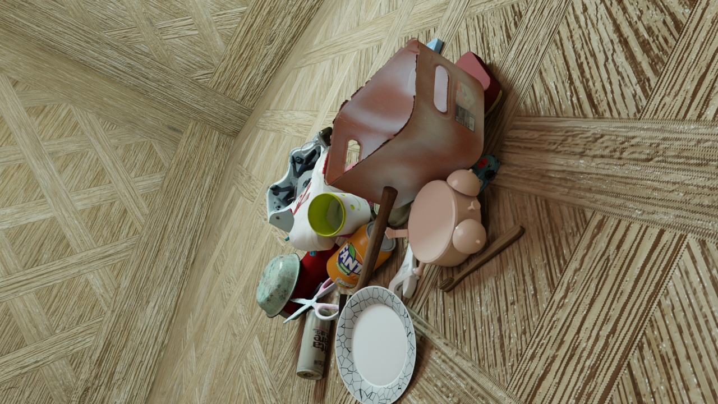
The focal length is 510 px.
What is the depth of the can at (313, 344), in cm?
105.4
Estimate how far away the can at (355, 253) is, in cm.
100.5
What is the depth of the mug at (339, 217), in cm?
98.9
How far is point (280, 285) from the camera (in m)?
1.159
